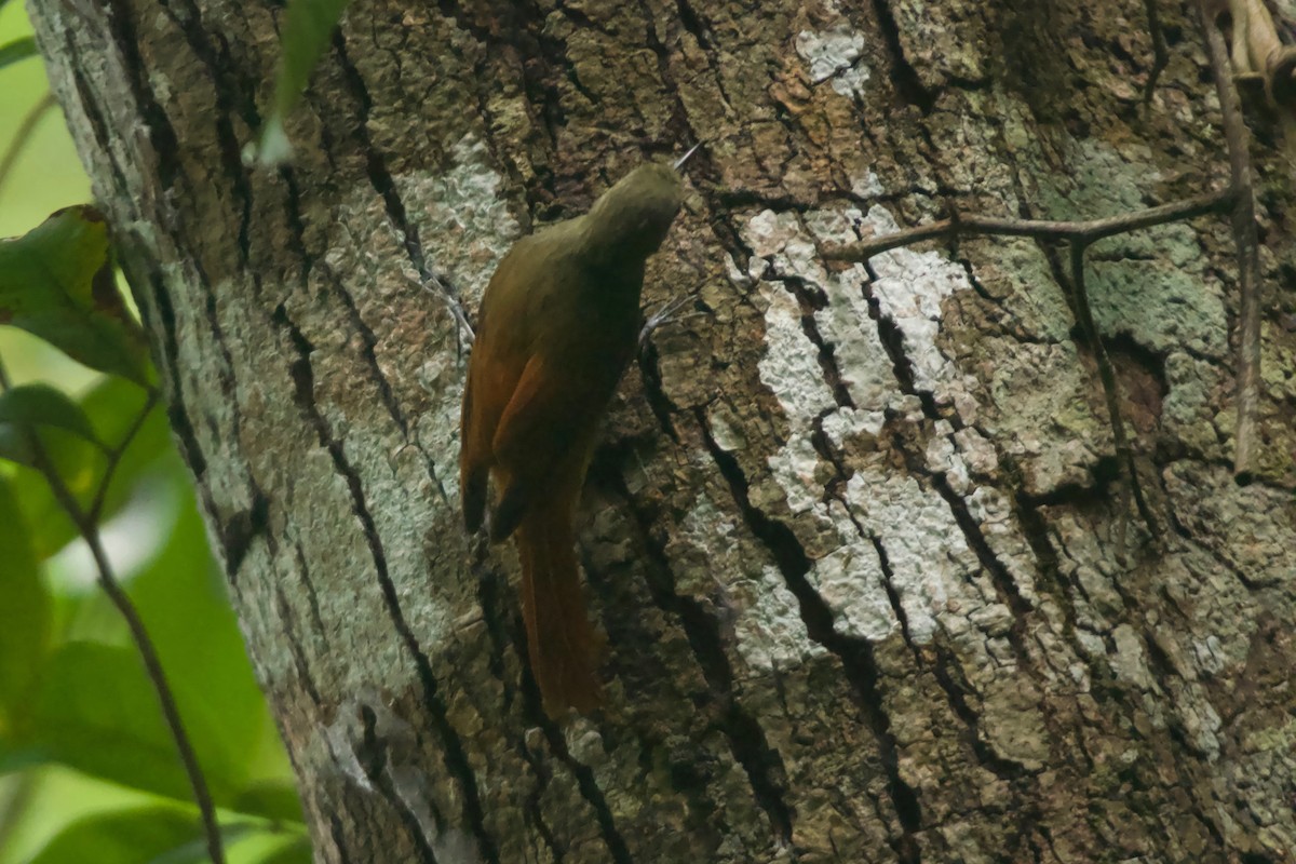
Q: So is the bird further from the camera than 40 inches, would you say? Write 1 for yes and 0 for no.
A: 0
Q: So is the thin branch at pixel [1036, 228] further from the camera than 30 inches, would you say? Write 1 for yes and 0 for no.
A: 0
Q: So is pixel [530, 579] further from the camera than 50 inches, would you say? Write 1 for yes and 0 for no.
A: 0
